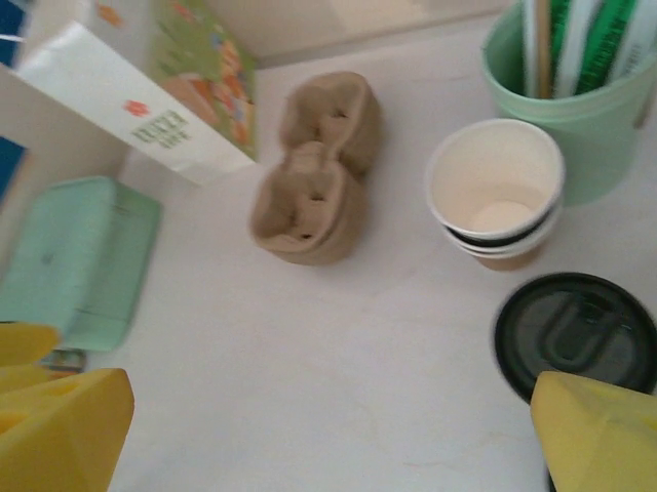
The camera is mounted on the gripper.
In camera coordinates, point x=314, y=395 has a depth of 16.7 inches.
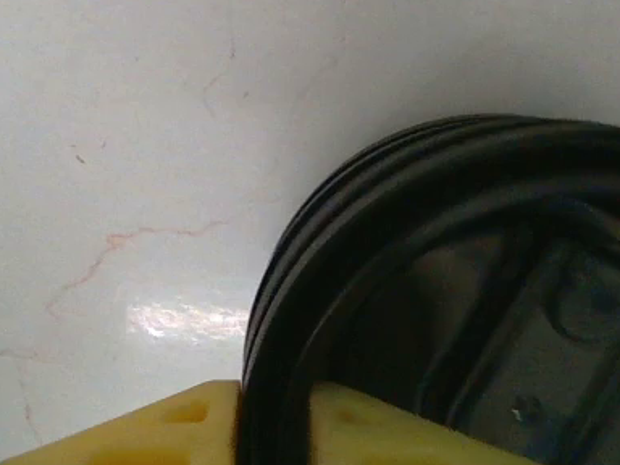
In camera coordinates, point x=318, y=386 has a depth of 3.5 inches.
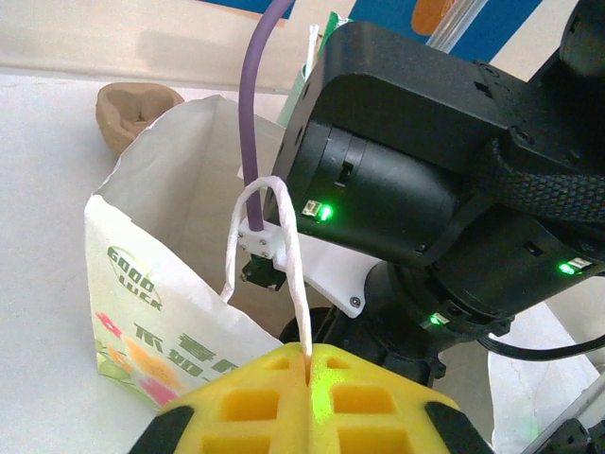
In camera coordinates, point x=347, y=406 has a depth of 2.9 inches.
